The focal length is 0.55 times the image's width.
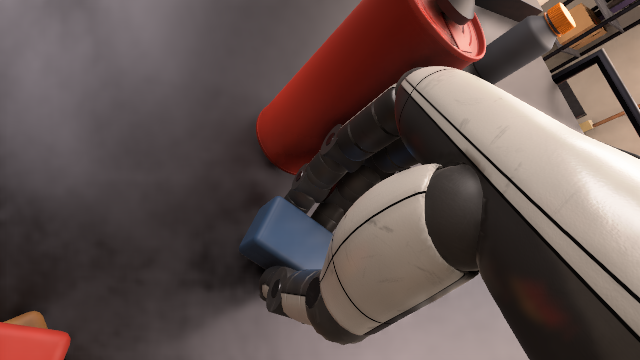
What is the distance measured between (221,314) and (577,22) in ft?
14.262

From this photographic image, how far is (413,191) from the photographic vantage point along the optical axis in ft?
0.343

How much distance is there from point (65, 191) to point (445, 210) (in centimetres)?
20.0

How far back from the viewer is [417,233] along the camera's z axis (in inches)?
3.98

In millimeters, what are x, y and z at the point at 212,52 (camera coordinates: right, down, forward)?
(-88, -105, 293)

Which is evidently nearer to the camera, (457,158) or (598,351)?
(598,351)

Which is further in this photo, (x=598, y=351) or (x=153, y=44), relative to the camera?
(x=153, y=44)

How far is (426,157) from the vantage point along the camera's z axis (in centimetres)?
12.5

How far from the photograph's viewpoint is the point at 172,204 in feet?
0.746

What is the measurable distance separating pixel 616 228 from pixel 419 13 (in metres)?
0.134

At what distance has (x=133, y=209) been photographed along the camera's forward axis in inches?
8.38

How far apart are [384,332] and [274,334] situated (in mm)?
100

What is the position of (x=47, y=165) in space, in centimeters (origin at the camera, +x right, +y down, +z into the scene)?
(-14.9, -0.8, 19.6)

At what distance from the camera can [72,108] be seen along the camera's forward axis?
214 mm

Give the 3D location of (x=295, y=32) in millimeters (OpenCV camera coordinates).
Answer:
(-25, -151, 367)

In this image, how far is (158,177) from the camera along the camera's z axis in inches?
9.00

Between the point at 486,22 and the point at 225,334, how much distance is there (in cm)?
80.5

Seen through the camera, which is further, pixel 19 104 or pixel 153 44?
pixel 153 44

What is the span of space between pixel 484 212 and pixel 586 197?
22 millimetres

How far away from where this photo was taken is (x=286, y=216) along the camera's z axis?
22.5 cm

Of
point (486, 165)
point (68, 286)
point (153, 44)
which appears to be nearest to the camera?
point (486, 165)

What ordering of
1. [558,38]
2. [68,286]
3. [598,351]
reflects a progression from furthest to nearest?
[558,38], [68,286], [598,351]

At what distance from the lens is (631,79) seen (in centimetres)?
373.2
